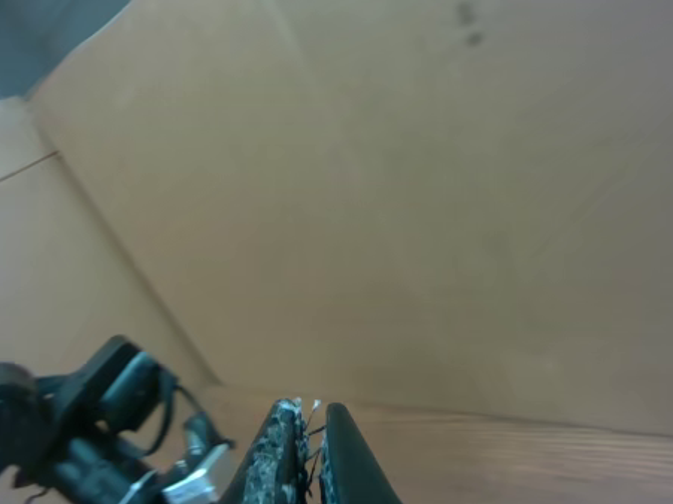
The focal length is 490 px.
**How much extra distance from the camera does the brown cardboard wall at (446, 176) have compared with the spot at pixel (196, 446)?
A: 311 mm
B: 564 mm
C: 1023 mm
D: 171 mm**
D

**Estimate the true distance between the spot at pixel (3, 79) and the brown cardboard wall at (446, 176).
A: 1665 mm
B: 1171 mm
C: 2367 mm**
B

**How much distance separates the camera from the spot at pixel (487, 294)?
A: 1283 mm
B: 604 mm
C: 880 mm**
B

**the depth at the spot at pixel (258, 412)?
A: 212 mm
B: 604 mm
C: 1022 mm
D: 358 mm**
C

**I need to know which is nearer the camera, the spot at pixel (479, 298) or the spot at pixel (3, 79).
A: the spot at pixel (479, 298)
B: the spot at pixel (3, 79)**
A

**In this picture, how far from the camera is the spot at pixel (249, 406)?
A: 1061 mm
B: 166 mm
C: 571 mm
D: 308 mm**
A

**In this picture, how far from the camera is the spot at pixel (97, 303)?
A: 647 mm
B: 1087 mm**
B

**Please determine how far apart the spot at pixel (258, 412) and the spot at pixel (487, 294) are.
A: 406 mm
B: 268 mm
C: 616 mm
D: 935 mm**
C

